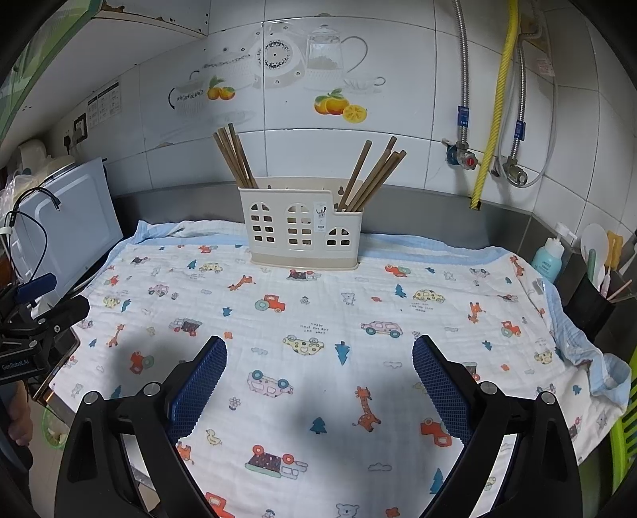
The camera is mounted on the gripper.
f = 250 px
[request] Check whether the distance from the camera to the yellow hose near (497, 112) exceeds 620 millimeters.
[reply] no
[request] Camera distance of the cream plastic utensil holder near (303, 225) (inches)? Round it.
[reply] 15 inches
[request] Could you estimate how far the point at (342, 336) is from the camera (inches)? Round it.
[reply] 12 inches
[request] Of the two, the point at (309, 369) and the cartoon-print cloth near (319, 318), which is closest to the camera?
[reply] the point at (309, 369)
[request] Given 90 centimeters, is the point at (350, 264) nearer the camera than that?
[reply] yes
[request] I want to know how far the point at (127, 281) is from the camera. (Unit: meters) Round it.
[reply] 0.39 meters
